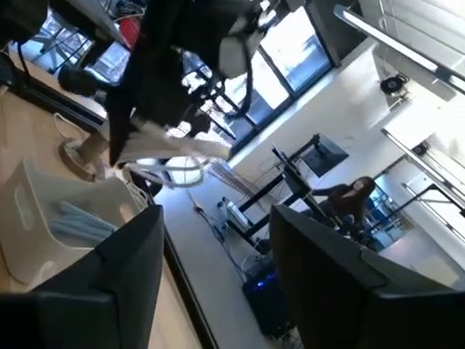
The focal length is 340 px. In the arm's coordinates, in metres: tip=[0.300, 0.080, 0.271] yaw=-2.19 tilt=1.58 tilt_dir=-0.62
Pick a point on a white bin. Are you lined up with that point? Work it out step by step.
White bin: at (40, 253)
Spot straight below the gripper: below the picture
Offset right in the picture ≈ -0.014 m
Offset up in the picture ≈ 0.210 m
Picture right, in the arm's axes = (cos(yaw), sin(yaw)) = (cos(-2.19), sin(-2.19)) = (-0.580, -0.814)
Picture up, in the arm's axes = (-sin(yaw), cos(yaw)) = (0.814, -0.580)
Move = offset right × picture right + offset up × picture up = -0.014 × (-0.580, -0.814) + 0.210 × (0.814, -0.580) = (0.179, -0.110) m
Target = tip + move = (0.300, 0.080) + (0.179, -0.110) = (0.479, -0.030) m
Distance to move = √(0.179² + (-0.110)²) = 0.210 m
Lined up (within 0.02 m)? 0.210 ≥ 0.02, so no
